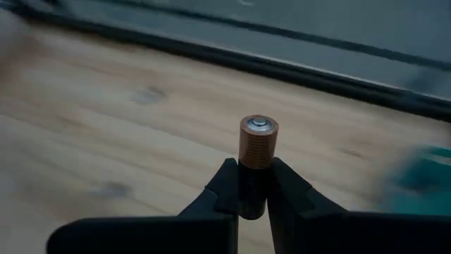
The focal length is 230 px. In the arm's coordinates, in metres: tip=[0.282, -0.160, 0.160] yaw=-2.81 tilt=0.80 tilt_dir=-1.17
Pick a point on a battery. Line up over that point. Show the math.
Battery: at (258, 141)
Where the gripper would land: (249, 167)
Gap right in the picture ≈ 0.004 m
Gap up in the picture ≈ 0.002 m
Picture right, in the arm's axes = (cos(yaw), sin(yaw)) = (cos(-2.81), sin(-2.81)) = (-0.946, -0.326)
Picture up, in the arm's axes = (-sin(yaw), cos(yaw)) = (0.326, -0.946)
Move = gap right × picture right + gap up × picture up = 0.004 × (-0.946, -0.326) + 0.002 × (0.326, -0.946) = (-0.003, -0.003) m
New position = tip + move = (0.282, -0.160) + (-0.003, -0.003) = (0.279, -0.163) m
Length of the move = √((-0.003)² + (-0.003)²) = 0.004 m
Lined up already (within 0.02 m)? 0.004 < 0.02, so yes
